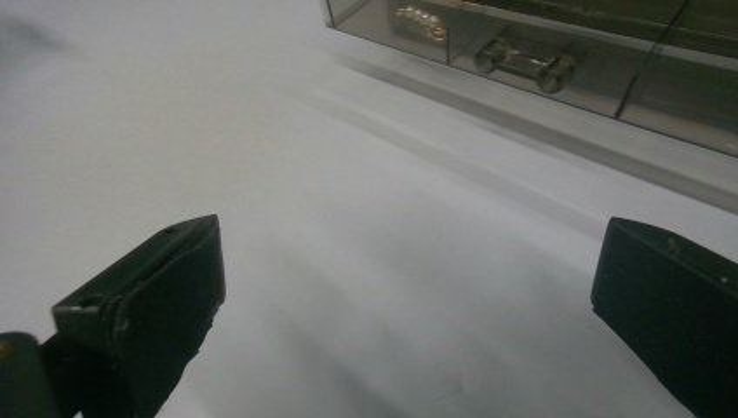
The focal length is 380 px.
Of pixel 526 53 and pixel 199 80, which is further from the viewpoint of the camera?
pixel 199 80

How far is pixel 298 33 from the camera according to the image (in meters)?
0.278

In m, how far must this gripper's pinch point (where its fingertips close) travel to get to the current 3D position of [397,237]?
0.044

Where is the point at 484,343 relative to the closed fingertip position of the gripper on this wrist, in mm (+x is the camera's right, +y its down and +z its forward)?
(30, 38, 13)

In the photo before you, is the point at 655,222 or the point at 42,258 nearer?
the point at 655,222

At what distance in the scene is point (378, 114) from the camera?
20.9 cm

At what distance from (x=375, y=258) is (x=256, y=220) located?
0.059m

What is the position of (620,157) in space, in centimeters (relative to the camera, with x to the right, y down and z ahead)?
(11.3, -2.3, 16.8)

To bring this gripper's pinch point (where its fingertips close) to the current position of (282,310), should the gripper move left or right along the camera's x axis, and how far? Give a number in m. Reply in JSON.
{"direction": "left", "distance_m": 0.041}

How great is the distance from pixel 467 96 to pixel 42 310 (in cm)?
22.2

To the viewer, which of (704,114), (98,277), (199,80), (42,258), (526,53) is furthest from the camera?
(199,80)

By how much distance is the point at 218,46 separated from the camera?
11.08 inches

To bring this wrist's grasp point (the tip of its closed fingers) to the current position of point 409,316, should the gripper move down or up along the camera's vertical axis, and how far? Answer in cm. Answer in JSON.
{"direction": "down", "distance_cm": 3.2}

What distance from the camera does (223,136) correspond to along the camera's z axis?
0.213 metres

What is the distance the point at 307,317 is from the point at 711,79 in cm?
14.6

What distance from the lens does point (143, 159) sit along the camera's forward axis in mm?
209

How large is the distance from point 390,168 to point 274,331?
90 millimetres

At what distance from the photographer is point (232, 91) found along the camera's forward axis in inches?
9.47

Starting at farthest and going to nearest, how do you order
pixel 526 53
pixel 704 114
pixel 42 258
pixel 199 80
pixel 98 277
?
pixel 199 80 > pixel 42 258 > pixel 526 53 > pixel 704 114 > pixel 98 277

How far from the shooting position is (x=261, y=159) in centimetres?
19.7

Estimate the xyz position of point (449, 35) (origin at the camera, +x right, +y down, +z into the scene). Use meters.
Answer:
(0.034, -0.073, 0.158)

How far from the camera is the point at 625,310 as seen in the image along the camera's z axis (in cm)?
7.9

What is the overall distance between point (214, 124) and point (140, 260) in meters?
0.172

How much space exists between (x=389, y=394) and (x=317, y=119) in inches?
5.80

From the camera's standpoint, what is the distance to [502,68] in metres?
0.143

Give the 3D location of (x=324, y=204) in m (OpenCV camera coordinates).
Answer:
(-0.020, -0.002, 0.172)

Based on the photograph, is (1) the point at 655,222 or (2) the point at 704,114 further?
(1) the point at 655,222
